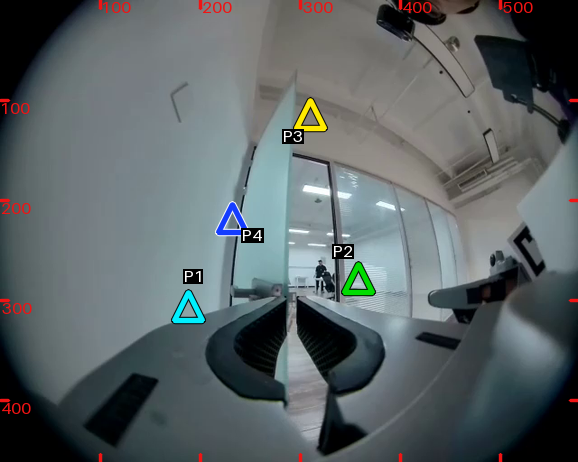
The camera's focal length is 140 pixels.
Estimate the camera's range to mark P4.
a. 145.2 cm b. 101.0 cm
b
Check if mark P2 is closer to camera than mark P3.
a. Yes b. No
a
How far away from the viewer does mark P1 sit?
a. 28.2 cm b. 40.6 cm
b
